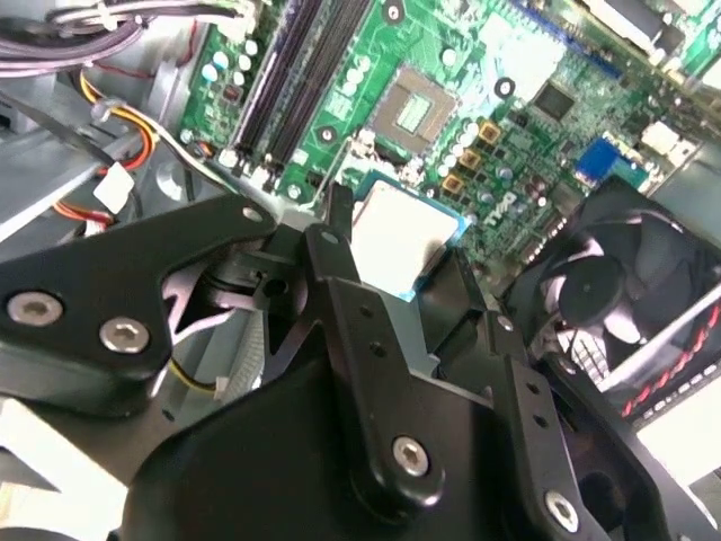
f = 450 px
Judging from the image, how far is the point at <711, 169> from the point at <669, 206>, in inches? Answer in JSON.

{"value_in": 0.9}

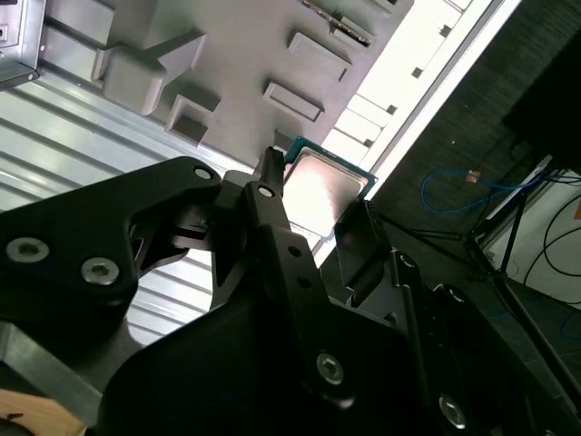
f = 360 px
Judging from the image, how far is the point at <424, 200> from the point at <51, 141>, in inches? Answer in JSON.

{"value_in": 50.4}

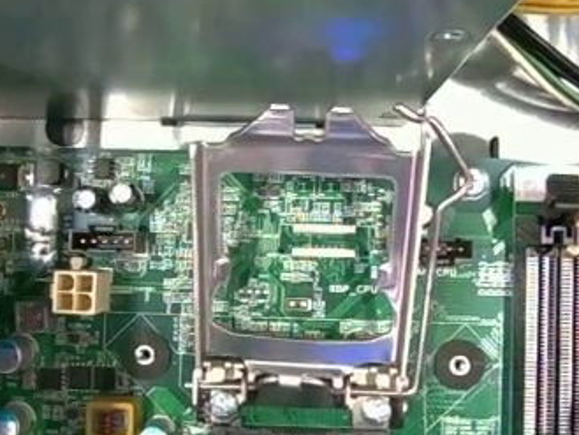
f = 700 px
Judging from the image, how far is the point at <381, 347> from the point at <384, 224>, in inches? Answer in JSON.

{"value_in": 1.2}

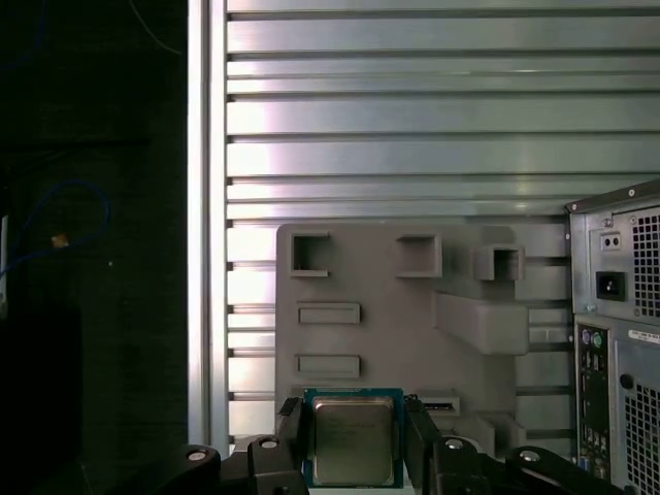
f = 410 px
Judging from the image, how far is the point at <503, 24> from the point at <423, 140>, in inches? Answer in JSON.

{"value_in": 5.5}

